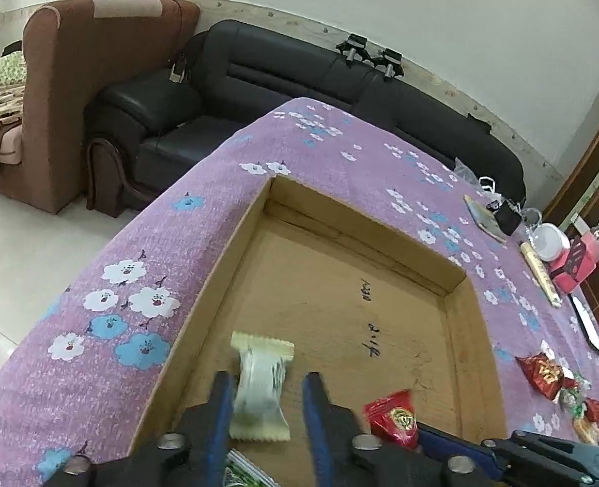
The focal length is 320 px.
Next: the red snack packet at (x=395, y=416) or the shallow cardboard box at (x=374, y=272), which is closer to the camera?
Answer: The red snack packet.
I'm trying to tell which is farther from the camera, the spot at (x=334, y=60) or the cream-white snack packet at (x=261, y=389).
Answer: The spot at (x=334, y=60).
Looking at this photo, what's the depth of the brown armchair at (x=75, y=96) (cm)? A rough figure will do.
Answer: 86 centimetres.
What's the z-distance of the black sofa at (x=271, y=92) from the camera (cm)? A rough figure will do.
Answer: 137 centimetres.
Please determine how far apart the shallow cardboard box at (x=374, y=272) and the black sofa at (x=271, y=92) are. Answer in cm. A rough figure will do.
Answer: 134 centimetres.
